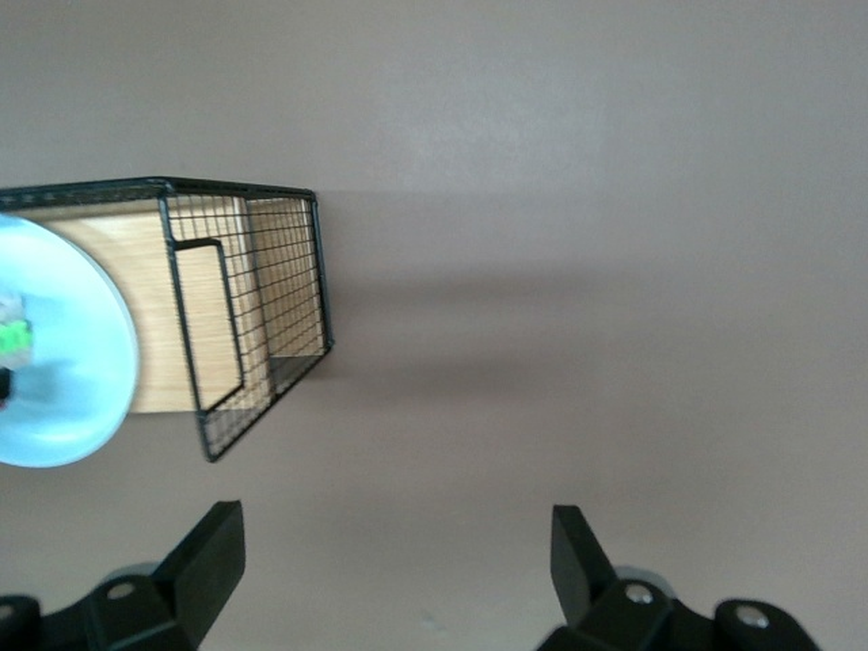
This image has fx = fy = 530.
- the light blue plate near 68,406 forward offset from the jaw tips along the gripper's axis: 230 mm
- left/right shift for the light blue plate near 68,406: 266 mm left
